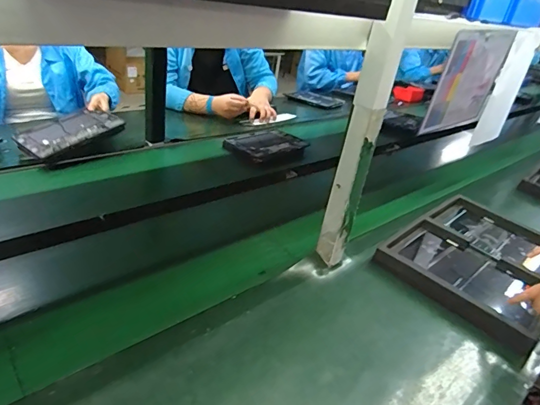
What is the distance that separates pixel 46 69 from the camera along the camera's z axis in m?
1.13

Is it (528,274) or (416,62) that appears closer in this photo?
(528,274)

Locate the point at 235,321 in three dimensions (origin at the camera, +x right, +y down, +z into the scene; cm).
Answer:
(-5.5, 18.8, 61.4)

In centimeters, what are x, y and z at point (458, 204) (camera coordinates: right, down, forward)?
(49.2, 0.5, 105.3)

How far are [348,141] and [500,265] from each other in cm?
48.4

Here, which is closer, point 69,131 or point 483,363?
point 483,363

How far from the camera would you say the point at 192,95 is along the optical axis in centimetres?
137.3

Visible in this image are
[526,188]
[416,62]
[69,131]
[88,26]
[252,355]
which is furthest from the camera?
[416,62]

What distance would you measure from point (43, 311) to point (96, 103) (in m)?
0.65

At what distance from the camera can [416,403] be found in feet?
1.81

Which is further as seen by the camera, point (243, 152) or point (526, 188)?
point (526, 188)

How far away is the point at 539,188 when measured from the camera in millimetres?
1251

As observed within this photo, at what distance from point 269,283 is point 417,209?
1.789 feet

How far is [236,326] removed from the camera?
1.991 feet

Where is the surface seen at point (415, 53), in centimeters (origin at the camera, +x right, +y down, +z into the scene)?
(88.0, -90.8, 243.3)

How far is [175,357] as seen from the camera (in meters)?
0.54

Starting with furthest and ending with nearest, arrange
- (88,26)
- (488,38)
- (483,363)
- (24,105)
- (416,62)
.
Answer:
(416,62) > (24,105) > (488,38) > (483,363) > (88,26)

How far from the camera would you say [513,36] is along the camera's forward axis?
91.6 centimetres

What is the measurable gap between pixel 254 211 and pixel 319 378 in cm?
44.9

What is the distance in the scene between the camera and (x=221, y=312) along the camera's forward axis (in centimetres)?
62.4

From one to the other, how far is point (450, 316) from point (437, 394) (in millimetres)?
192

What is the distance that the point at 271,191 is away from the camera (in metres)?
1.03

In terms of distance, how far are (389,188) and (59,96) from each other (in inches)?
41.24
